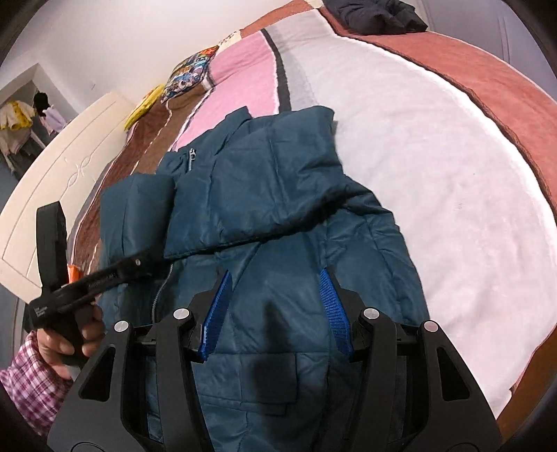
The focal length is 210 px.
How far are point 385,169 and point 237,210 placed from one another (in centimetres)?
15.1

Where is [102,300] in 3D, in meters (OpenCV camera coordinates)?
(-0.333, 0.144, 0.282)

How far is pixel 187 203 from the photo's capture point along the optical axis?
25.3 centimetres

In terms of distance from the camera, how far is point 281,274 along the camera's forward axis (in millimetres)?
167

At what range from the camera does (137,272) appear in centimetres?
20.3

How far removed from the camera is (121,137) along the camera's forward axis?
1031mm

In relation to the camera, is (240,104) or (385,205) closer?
(385,205)

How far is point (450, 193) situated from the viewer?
0.439ft

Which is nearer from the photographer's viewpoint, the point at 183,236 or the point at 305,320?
the point at 305,320

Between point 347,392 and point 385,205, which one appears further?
point 385,205

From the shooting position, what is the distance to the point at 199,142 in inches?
14.90

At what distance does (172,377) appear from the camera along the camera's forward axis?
0.148 feet

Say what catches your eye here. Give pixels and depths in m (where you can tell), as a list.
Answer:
- teal quilted jacket [278,278]: 0.166 m
- black garment [379,13]
- white bed board [52,194]

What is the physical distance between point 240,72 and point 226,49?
217 millimetres

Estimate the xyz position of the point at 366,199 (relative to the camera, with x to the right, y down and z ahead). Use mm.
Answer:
(74, -22, 162)

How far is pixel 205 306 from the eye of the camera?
8.3cm

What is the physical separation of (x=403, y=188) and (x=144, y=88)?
167.4 cm

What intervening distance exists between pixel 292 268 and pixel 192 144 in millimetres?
360
